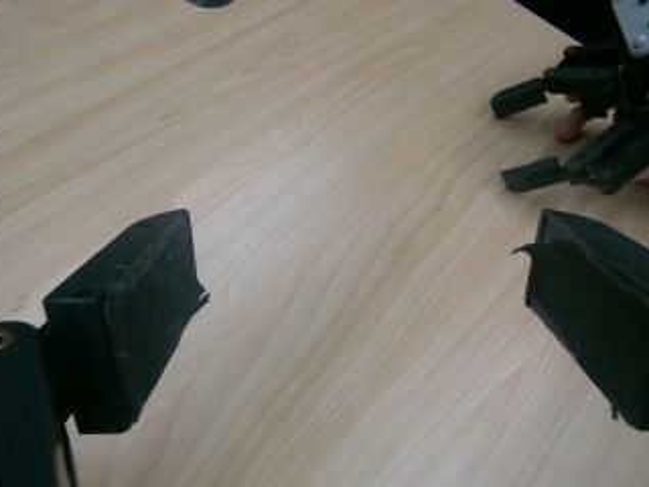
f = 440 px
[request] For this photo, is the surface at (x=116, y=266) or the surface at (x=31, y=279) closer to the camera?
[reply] the surface at (x=116, y=266)
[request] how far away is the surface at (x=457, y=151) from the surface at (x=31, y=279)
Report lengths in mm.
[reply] about 305 mm
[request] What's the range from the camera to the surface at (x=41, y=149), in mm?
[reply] about 298 mm
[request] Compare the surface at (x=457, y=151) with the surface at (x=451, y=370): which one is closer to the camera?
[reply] the surface at (x=451, y=370)
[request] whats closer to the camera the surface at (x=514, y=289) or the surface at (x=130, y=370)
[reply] the surface at (x=130, y=370)
